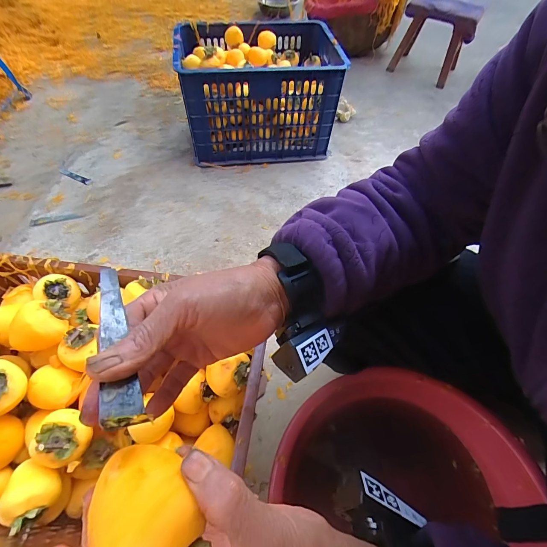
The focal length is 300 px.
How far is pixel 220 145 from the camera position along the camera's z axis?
1.074m

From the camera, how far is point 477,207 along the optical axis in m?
0.249

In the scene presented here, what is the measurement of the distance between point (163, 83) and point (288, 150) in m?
0.859

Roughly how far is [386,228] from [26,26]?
2.436 metres

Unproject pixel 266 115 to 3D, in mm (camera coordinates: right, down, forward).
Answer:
(-25, -517, 999)

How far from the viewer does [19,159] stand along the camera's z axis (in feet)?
3.767

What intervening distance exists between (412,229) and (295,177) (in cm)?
85.2

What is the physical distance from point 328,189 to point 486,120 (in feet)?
2.712

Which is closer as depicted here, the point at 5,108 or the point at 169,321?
the point at 169,321

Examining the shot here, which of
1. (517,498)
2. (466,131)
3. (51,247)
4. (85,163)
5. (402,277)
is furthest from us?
(85,163)

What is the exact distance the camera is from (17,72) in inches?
56.87

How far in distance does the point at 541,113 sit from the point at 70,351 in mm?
518

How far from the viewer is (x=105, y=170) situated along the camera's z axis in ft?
3.433

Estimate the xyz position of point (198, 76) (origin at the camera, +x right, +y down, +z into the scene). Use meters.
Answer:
(-0.214, -0.562, 0.868)

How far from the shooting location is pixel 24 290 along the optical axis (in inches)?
19.26

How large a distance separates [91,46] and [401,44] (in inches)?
62.92

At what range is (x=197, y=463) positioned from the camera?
164 millimetres

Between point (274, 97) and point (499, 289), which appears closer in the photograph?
point (499, 289)

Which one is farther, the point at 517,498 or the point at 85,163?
the point at 85,163

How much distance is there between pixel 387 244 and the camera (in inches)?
10.08

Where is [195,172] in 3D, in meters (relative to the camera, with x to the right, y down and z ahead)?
(-0.277, -0.357, 1.081)

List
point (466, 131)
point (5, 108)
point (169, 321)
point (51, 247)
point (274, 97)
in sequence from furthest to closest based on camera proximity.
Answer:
point (5, 108) > point (274, 97) > point (51, 247) > point (466, 131) > point (169, 321)

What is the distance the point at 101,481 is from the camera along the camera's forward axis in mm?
158
